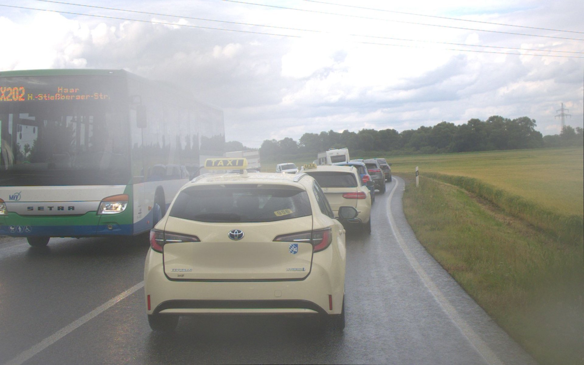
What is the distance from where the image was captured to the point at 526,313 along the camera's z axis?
34.9 feet

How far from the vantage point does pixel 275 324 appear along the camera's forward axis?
8.24 metres

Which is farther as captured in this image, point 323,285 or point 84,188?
point 84,188

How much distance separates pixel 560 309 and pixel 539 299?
32 centimetres

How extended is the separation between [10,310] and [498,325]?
5.17 meters

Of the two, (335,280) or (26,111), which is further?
(26,111)

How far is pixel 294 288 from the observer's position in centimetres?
819

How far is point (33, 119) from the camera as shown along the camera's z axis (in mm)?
19540

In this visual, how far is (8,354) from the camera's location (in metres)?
8.38

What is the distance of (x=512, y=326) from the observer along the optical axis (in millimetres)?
9714

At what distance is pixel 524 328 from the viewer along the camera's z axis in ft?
30.9

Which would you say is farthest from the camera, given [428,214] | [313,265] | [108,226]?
[428,214]

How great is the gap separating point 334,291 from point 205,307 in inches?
40.9

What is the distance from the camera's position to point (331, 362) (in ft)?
26.8

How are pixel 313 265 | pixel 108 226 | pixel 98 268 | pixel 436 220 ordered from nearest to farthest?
pixel 313 265, pixel 98 268, pixel 108 226, pixel 436 220

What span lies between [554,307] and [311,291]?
12.4 feet

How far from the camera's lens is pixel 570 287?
440 inches

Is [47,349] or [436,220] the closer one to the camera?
[47,349]

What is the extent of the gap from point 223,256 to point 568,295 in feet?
14.8

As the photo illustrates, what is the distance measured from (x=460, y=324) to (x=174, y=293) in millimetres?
3050

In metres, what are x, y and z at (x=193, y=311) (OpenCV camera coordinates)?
(-0.78, 1.07, 8.42)

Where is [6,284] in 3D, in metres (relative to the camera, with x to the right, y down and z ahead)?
(-3.62, 1.34, 13.29)

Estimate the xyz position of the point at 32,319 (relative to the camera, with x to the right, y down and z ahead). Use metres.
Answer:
(-2.56, 1.39, 10.35)
